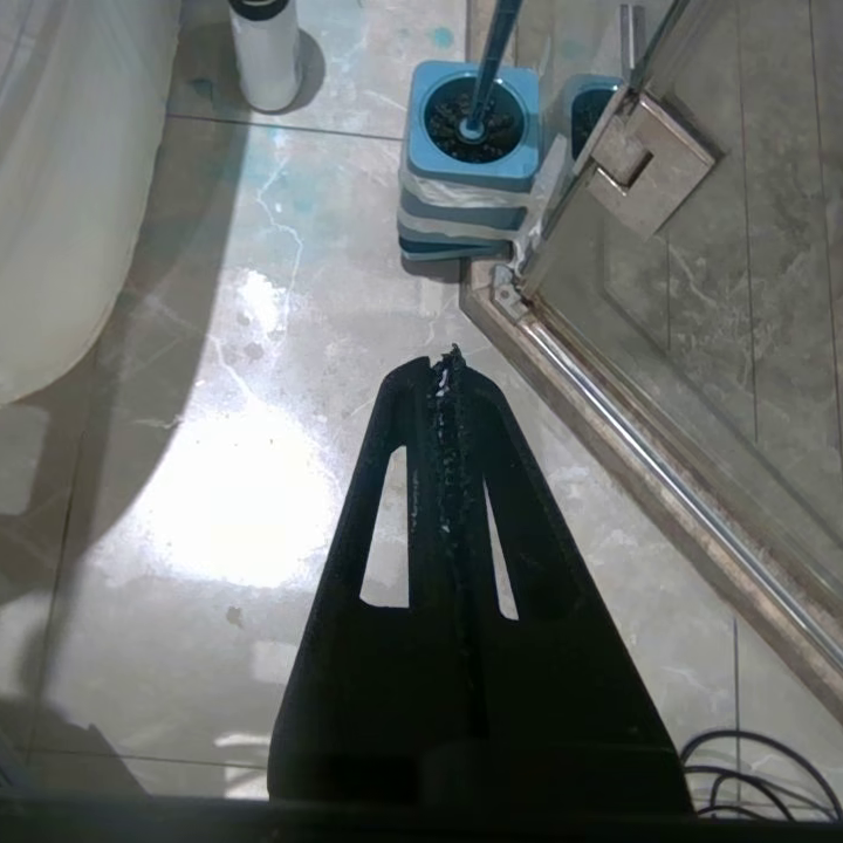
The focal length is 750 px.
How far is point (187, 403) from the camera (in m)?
0.69
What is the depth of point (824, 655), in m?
0.63
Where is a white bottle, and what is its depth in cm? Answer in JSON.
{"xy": [264, 39], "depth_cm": 66.0}
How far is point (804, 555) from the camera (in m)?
0.63
